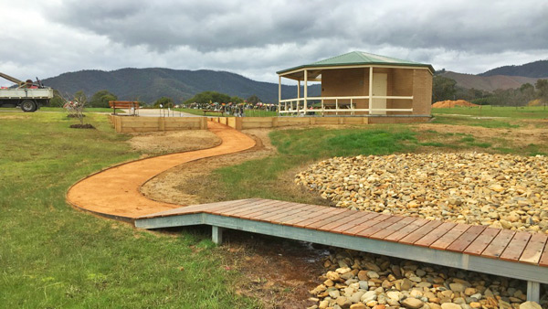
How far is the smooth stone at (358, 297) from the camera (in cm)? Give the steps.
Endpoints: (349, 299), (365, 291)
Actual size ≈ 20.2 cm
Size in pixels = √((365 - 349)² + (299 - 291)²) = 18 px
Focal length ≈ 400 px
Distance = focal length · actual size / size in pixels = 400 · 20.2 / 18 = 448.9 cm
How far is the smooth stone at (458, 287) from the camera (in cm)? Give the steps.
Endpoints: (448, 286), (465, 287)
Actual size ≈ 19.0 cm
Size in pixels = √((465 - 448)² + (287 - 286)²) = 17 px
Distance = focal length · actual size / size in pixels = 400 · 19.0 / 17 = 447.1 cm
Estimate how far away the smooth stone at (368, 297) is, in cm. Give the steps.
Endpoints: (360, 299), (376, 293)
Actual size ≈ 18.7 cm
Size in pixels = √((376 - 360)² + (299 - 293)²) = 17 px
Distance = focal length · actual size / size in pixels = 400 · 18.7 / 17 = 440.0 cm
